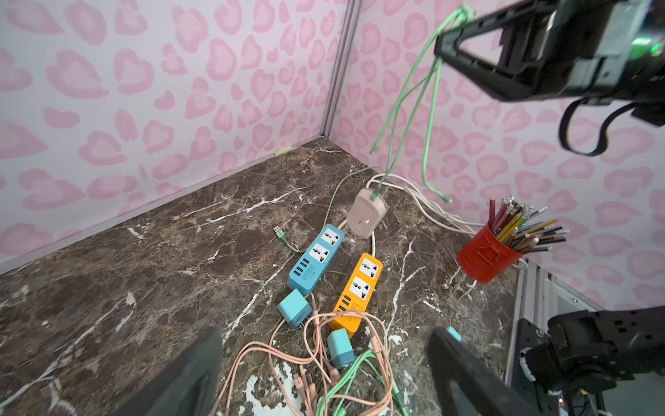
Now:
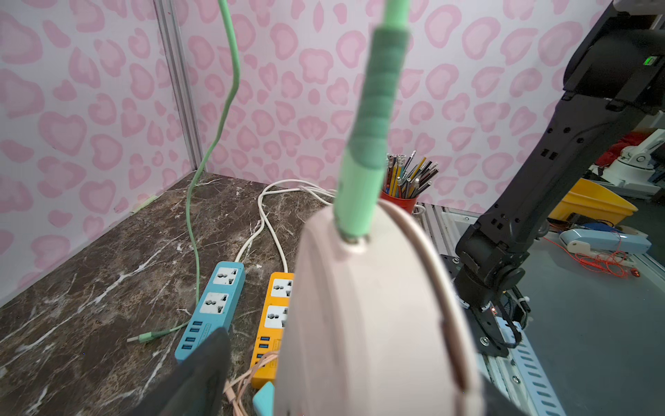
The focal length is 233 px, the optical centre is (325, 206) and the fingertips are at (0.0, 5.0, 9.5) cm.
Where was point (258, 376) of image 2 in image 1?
[337, 320]
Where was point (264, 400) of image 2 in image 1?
[340, 339]
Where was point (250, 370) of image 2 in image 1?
[332, 313]
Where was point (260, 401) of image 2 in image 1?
[337, 338]
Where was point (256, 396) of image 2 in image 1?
[334, 333]
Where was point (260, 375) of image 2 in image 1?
[339, 321]
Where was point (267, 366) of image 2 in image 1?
[345, 318]
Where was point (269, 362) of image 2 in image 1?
[347, 316]
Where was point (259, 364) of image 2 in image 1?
[339, 313]
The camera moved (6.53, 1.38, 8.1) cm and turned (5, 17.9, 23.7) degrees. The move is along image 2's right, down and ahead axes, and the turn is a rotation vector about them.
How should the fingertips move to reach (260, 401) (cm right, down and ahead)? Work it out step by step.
In image 1: (337, 338)
Lens distortion: small, but non-square pixels can throw off triangulation
Estimated depth ≈ 26.6 cm
Right of the camera ≈ -7.3 cm
Down from the camera ≈ 20.8 cm
From the fingertips = (right, down, depth) − fingertips = (-7.3, 20.8, 26.6) − (0.0, 5.0, 9.5) = (-7.3, 15.8, 17.1) cm
Between the fingers? no
